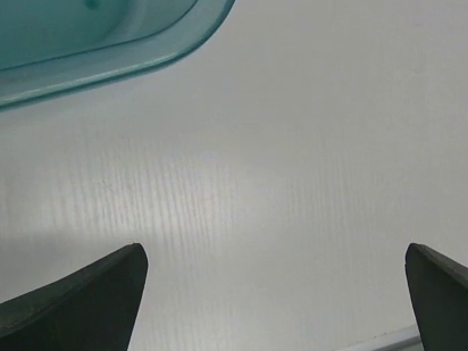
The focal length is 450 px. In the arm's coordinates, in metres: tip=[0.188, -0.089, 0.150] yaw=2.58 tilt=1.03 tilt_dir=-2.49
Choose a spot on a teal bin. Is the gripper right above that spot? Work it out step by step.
Teal bin: at (32, 10)
Spot straight below the gripper: (141, 240)
Error right in the image ≈ -0.063 m
Error up in the image ≈ 0.130 m
Image right, in the arm's axes = (cos(yaw), sin(yaw)) = (cos(2.58), sin(2.58)) = (-0.846, 0.533)
Image up, in the arm's axes = (-sin(yaw), cos(yaw)) = (-0.533, -0.846)
Move = error right * image right + error up * image up = -0.063 * (-0.846, 0.533) + 0.130 * (-0.533, -0.846) = (-0.016, -0.144) m
New position = tip + move = (0.188, -0.089) + (-0.016, -0.144) = (0.172, -0.233) m
Length of the move = sqrt((-0.016)^2 + (-0.144)^2) = 0.145 m
Lined up (within 0.02 m)? 0.145 >= 0.02, so no
